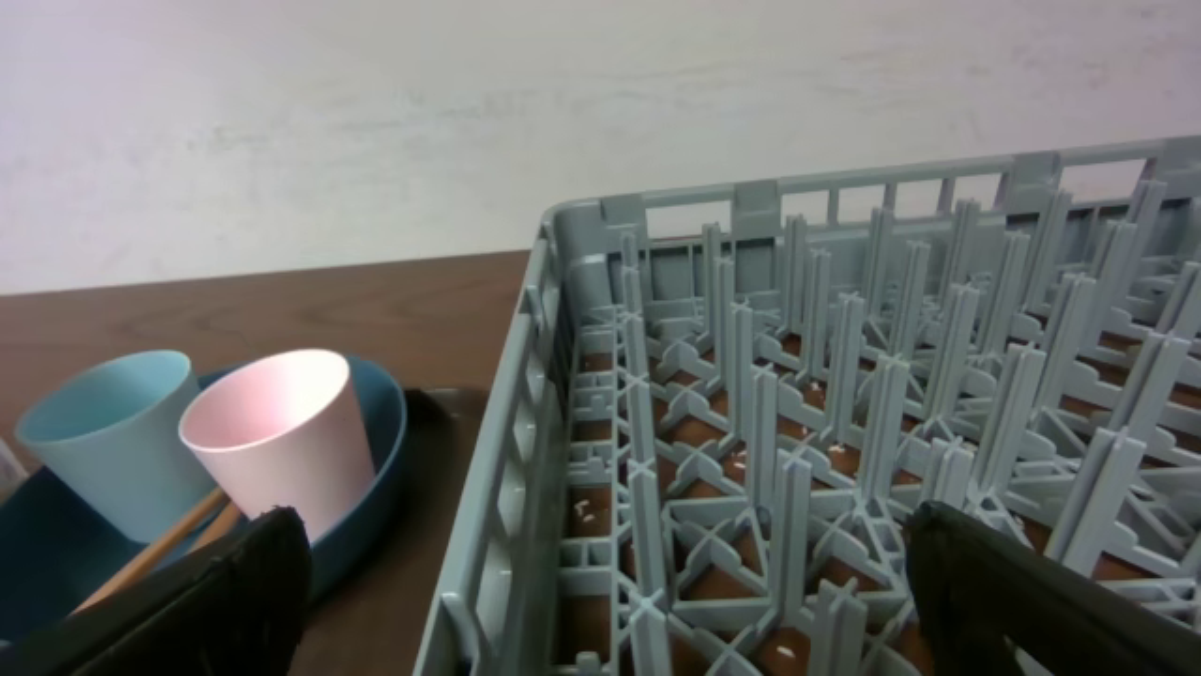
the pink cup width:
7.1 cm
